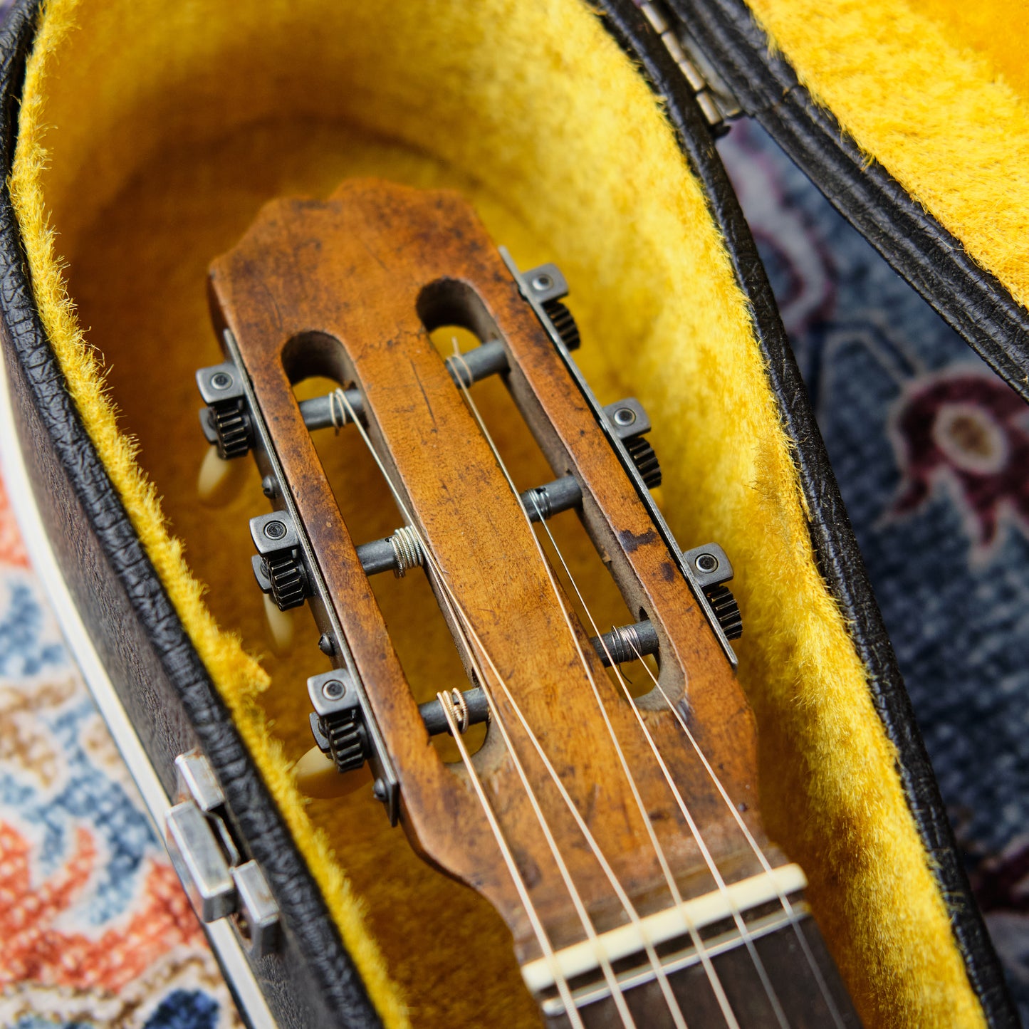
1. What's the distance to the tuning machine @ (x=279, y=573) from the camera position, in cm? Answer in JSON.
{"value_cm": 29.8}
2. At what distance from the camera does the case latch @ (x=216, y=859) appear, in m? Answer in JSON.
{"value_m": 0.278}
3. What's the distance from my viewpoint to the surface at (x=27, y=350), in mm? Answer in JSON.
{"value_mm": 293}
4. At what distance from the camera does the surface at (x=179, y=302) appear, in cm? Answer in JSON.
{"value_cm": 38.9}
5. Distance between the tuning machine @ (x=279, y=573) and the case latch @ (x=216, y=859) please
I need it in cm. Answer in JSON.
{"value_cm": 6.1}
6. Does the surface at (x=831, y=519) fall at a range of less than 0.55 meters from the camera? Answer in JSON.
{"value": true}
